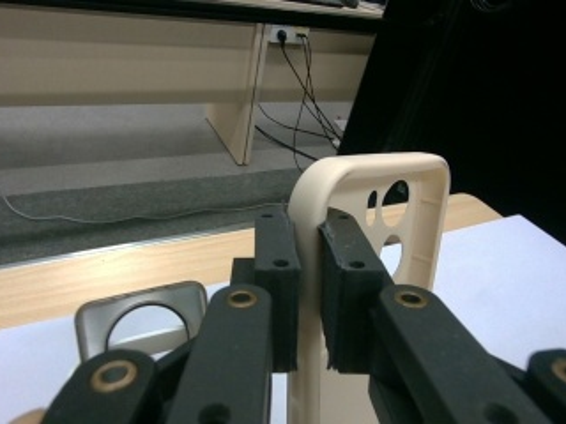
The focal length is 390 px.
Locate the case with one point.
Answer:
(413, 200)

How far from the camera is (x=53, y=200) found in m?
1.473

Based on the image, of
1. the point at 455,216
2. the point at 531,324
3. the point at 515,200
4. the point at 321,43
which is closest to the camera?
the point at 531,324

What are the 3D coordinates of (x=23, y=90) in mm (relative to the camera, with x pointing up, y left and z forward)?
(438, 936, 1345)

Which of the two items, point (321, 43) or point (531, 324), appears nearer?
point (531, 324)

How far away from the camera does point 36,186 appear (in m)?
1.518

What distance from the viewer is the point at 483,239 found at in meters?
0.568

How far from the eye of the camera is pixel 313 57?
5.479ft

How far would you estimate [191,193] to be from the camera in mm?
1656

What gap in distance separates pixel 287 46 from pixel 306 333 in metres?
1.652

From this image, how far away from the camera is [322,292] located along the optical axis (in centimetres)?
9.5

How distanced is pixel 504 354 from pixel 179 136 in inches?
74.37

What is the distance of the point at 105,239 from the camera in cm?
135.6

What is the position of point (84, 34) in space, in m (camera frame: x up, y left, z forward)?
(0.622, 0.696, 1.310)

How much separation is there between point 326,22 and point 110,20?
0.777 meters

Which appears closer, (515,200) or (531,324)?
(531,324)

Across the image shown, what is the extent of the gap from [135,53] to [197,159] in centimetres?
58.7

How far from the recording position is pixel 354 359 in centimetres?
8.2
